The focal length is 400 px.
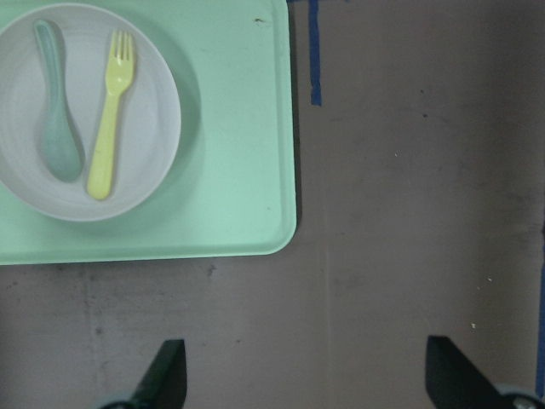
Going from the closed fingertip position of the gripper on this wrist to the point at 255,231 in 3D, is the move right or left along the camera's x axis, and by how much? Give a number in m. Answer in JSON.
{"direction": "left", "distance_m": 0.030}

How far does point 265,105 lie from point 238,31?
0.243 ft

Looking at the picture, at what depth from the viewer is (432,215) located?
40.8 centimetres

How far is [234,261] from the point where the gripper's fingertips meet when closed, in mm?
258

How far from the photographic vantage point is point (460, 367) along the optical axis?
0.120 m

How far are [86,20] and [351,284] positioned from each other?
1.196 ft

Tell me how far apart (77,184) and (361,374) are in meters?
0.361

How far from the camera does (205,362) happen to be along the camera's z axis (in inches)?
16.79

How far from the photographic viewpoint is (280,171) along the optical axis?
399 millimetres

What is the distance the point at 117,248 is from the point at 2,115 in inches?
6.72

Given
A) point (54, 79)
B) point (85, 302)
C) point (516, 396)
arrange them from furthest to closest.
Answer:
point (85, 302), point (54, 79), point (516, 396)

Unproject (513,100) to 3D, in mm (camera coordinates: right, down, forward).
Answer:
(240, -105, 393)

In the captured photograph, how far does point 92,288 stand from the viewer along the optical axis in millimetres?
414

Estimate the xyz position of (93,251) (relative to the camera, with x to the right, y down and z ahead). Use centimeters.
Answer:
(-18.6, 4.7, 40.8)

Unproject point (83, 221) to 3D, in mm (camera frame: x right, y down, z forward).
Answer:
(-194, 16, 403)

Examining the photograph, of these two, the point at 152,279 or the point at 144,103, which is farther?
the point at 152,279

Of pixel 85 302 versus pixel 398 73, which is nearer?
pixel 398 73

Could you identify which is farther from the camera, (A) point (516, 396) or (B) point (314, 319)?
(B) point (314, 319)

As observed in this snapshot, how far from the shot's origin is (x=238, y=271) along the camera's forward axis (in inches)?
16.29

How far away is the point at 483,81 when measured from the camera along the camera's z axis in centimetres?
39.1

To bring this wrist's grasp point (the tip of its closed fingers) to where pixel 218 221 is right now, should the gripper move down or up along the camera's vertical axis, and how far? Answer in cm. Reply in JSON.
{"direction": "up", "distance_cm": 4.1}

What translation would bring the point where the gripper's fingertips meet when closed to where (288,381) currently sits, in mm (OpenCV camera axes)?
(4, 134, 270)

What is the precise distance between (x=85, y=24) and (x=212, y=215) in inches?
8.50

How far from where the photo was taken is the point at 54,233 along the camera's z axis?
40.5 cm

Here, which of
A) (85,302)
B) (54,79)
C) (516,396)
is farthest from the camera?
(85,302)

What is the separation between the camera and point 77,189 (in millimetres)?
400

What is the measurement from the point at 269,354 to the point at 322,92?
27.9 centimetres
